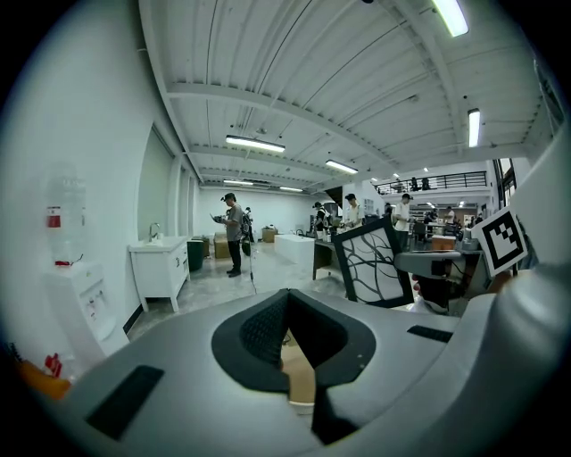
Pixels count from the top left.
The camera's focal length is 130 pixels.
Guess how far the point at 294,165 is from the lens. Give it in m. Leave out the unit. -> 4.078
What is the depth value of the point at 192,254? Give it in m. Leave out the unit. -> 2.373
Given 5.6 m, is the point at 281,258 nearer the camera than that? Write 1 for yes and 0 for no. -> 1
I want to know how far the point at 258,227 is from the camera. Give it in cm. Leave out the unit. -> 549.5
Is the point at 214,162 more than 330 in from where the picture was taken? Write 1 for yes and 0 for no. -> 0
